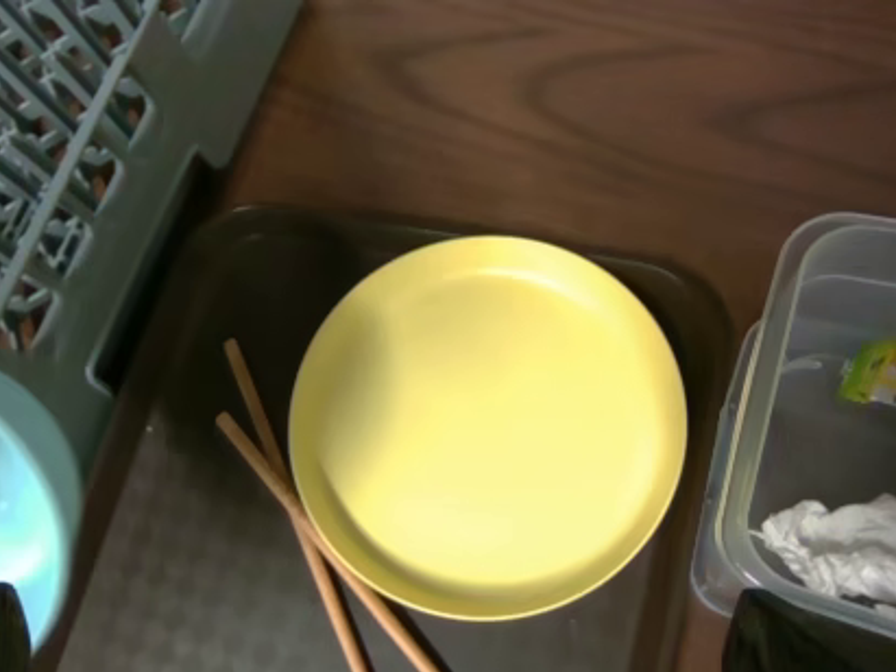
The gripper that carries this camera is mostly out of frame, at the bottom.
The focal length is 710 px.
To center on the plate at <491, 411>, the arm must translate right.
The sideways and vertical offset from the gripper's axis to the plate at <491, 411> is 6 centimetres to the right and 8 centimetres down.
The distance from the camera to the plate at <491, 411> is 35 centimetres.
